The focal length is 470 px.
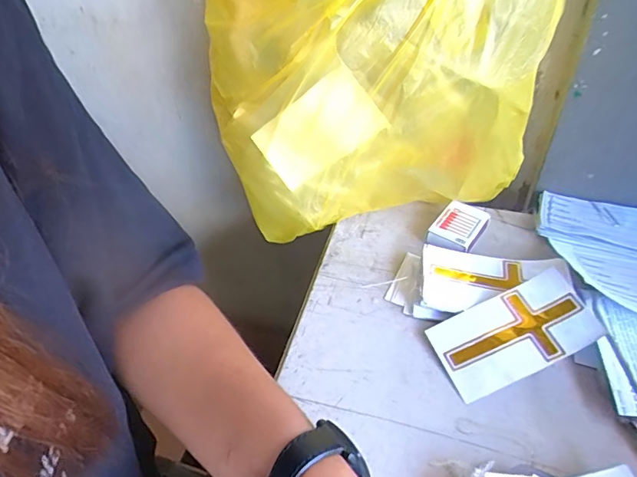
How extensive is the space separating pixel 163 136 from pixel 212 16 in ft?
1.036

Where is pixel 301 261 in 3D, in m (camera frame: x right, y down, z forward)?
(-0.026, 0.036, 0.722)

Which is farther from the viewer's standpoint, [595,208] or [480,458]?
[595,208]

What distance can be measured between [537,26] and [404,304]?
0.742 ft

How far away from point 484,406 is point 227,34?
0.326 metres

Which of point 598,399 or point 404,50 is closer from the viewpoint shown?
point 598,399

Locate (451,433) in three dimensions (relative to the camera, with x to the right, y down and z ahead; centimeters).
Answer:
(8.2, 12.1, 29.3)

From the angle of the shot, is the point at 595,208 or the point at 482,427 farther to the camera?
the point at 595,208

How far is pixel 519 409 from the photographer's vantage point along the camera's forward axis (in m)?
0.306

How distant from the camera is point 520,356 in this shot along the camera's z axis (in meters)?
0.315

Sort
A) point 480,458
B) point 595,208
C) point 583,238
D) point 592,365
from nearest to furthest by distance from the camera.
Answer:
point 480,458
point 592,365
point 583,238
point 595,208

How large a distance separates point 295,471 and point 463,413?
0.481ft

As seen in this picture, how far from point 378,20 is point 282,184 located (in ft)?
0.485

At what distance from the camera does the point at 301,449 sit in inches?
7.96

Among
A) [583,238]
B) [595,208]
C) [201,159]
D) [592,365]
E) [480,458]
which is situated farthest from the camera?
[201,159]

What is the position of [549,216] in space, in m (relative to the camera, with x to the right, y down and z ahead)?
(0.215, -0.020, 0.441)

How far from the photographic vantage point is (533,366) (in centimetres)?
31.2

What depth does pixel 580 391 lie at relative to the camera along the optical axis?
1.029 feet

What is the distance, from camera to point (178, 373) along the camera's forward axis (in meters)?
0.269

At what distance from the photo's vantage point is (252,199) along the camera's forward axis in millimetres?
435

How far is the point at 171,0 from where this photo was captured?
527 millimetres

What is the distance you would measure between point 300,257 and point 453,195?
1.064 ft

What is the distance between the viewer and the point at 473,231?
0.411m
